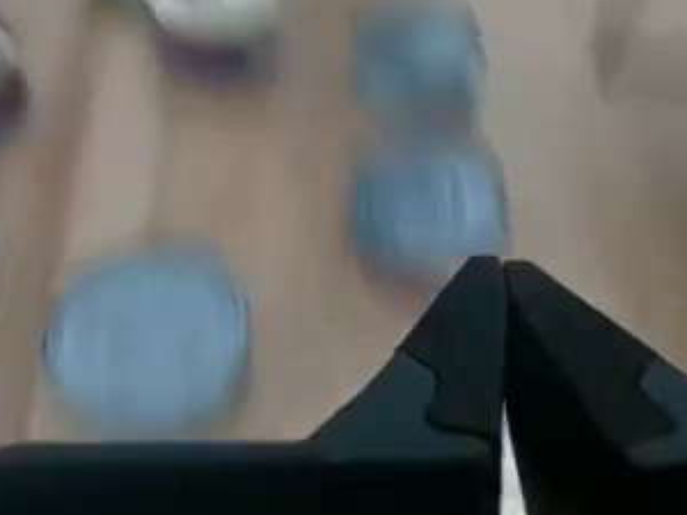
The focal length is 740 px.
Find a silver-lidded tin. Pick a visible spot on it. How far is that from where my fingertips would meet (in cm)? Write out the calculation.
Where the fingertips would meet: pixel (506, 288), depth: about 10.9 cm
Silver-lidded tin: pixel (152, 323), depth: about 32.6 cm
Forward = object depth - fingertip depth = 32.6 - 10.9 = 21.7 cm
Right of the fingertips: about -13.5 cm
Down from the fingertips: about 5.3 cm
Total distance = sqrt(forward^2 + right^2 + down^2) = sqrt(21.7^2 + (-13.5)^2 + 5.3^2) = 26.1 cm
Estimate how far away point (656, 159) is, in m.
0.500
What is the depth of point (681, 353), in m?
0.396
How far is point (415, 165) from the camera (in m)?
0.417
